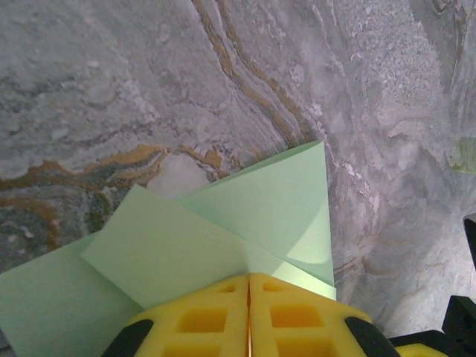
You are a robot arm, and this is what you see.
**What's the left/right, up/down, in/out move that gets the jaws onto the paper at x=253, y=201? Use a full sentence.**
To touch the paper at x=253, y=201, the robot must shift its gripper 0.2 cm right, 2.7 cm up and 0.8 cm forward.

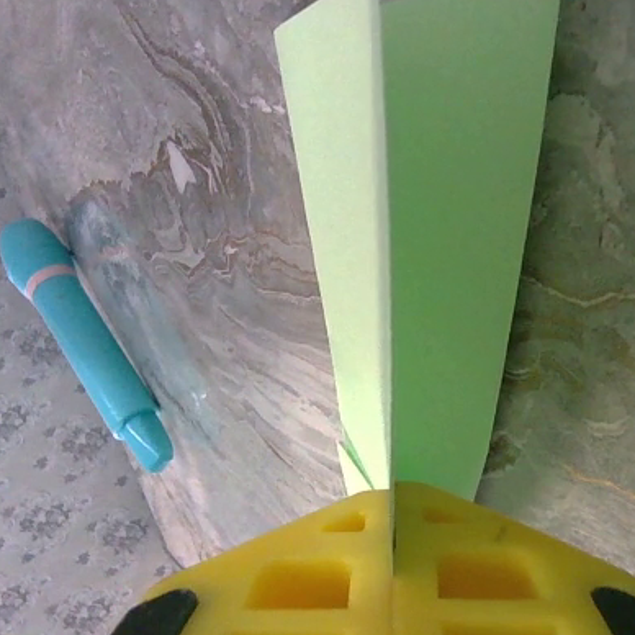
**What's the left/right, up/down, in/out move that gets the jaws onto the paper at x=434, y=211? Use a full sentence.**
To touch the paper at x=434, y=211, the robot must shift its gripper 0.6 cm right, 4.0 cm up and 2.2 cm forward.

